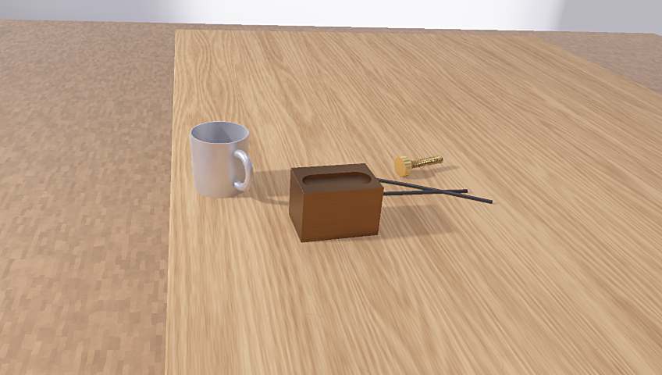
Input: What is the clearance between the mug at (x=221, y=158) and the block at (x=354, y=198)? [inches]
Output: ~1.8 inches
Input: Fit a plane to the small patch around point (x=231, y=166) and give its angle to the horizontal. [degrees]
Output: ~89°
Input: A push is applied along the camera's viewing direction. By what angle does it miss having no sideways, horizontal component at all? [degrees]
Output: ~62°
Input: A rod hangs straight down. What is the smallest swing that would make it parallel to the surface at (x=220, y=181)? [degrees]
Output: ~3°
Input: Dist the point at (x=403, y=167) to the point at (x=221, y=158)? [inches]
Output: ~10.1 inches
